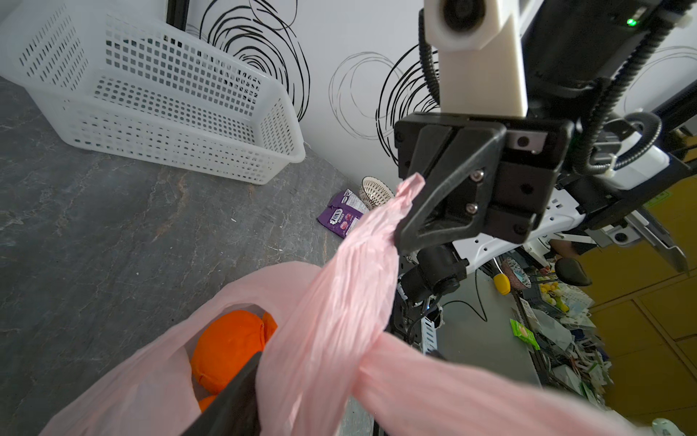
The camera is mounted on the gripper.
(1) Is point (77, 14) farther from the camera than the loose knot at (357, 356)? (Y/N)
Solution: Y.
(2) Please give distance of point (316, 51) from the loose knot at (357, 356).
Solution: 67.4 centimeters.
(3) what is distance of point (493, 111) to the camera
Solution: 15.1 centimeters.
